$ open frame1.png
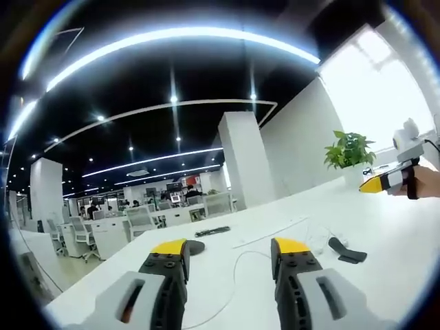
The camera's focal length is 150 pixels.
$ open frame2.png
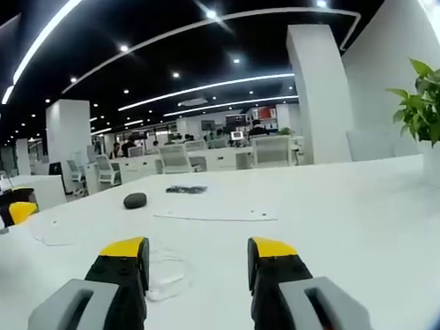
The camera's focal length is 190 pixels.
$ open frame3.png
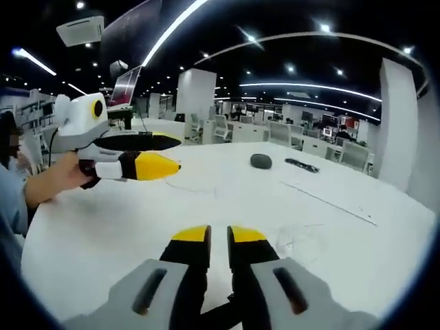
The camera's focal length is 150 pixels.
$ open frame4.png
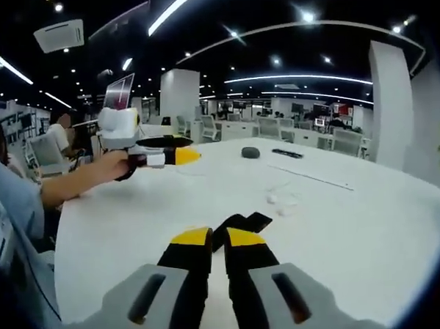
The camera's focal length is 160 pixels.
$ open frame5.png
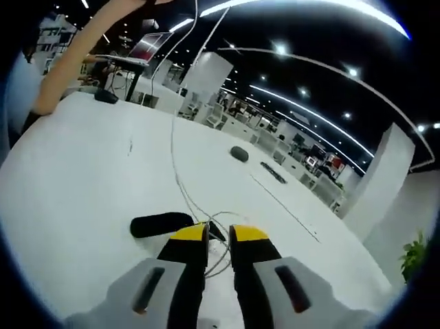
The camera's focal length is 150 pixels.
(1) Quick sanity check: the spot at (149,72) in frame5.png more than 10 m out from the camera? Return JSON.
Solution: {"estimate": false}
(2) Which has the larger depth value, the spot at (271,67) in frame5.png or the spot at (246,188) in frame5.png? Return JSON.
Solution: {"estimate": "spot at (271,67) in frame5.png"}
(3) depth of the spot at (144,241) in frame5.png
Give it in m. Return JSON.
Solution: {"estimate_m": 0.11}
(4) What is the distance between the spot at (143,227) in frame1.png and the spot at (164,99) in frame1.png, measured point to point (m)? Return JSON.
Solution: {"estimate_m": 2.11}
